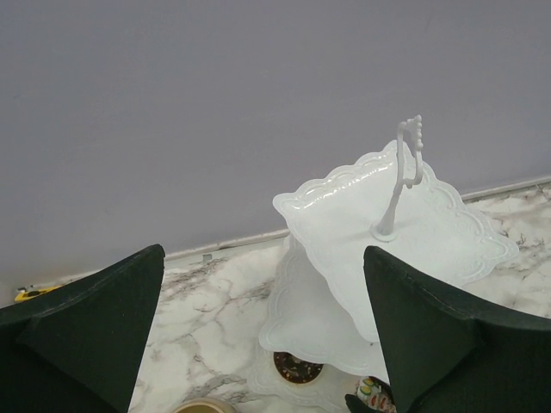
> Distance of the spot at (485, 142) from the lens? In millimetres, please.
551 millimetres
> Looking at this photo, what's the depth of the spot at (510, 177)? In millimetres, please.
640 millimetres
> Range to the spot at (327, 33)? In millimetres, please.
363 millimetres
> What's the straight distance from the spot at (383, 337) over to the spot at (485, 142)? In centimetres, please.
54.8 centimetres
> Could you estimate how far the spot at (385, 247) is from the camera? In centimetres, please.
28.1 centimetres
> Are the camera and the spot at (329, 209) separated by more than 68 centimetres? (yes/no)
no
